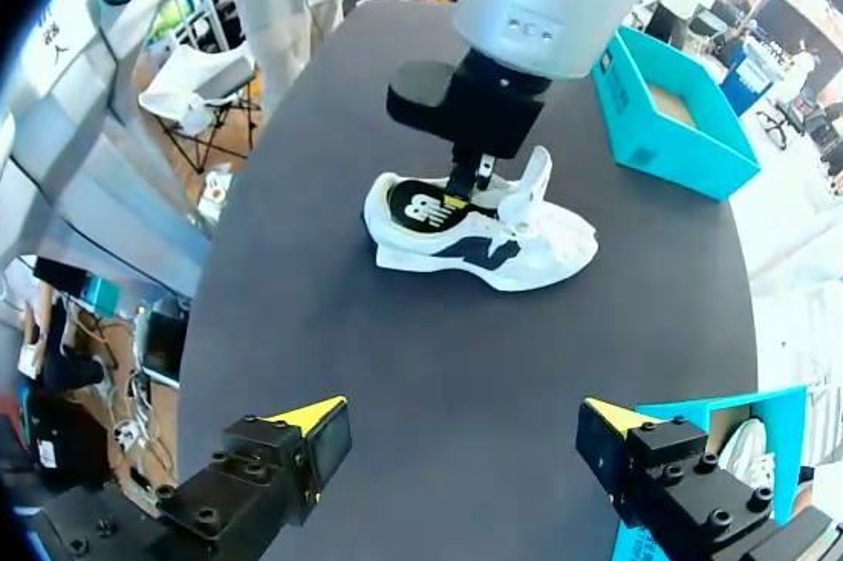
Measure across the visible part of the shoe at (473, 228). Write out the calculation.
Actual span ≈ 23.6 cm
Edges: (377, 245), (569, 212)
Span in pixels = √((569 - 377)² + (245 - 212)²) = 195 px
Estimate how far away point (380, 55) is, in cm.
54.0
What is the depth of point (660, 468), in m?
0.06
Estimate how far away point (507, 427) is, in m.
0.36
